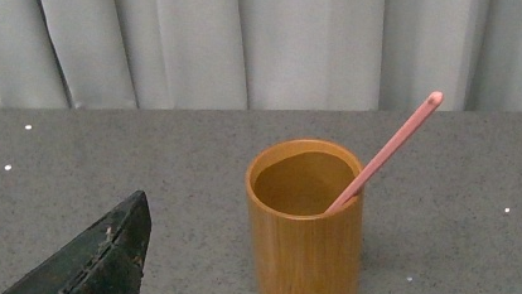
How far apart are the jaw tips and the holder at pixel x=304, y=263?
0.250 m.
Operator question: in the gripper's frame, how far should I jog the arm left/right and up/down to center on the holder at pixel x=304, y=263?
0.008 m left and 0.195 m down.
